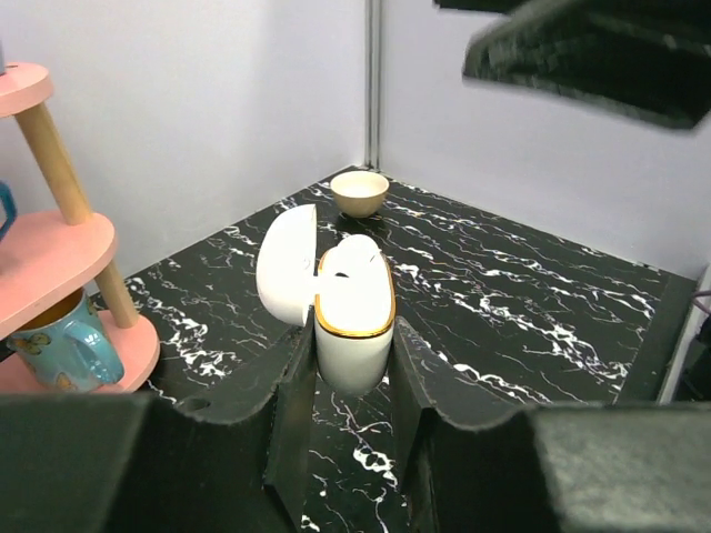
**Question:** camera to the spot at x=518, y=227 longer than camera to the spot at x=188, y=368? Return a boolean.
**Answer:** true

**Question:** What's the camera's distance to the spot at x=319, y=215, in cm? Tell me briefly.
**Answer:** The distance from the camera to the spot at x=319, y=215 is 88.5cm.

**Question:** Would you say the spot at x=564, y=481 is behind the spot at x=214, y=247, depth-wise, from the camera's view? Return a boolean.
**Answer:** false

